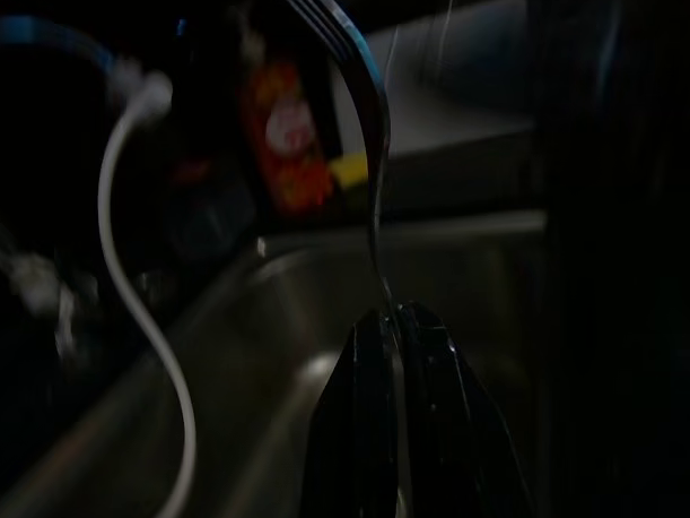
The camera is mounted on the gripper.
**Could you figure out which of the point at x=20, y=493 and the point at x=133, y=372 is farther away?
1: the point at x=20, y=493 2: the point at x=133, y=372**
2

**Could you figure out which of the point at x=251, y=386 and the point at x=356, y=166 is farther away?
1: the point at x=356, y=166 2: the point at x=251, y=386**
1

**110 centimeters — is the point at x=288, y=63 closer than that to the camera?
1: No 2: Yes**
2

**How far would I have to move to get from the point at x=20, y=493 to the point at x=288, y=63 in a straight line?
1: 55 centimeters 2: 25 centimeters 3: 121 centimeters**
1

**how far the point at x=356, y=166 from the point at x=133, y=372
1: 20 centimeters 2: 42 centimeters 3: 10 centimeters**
2

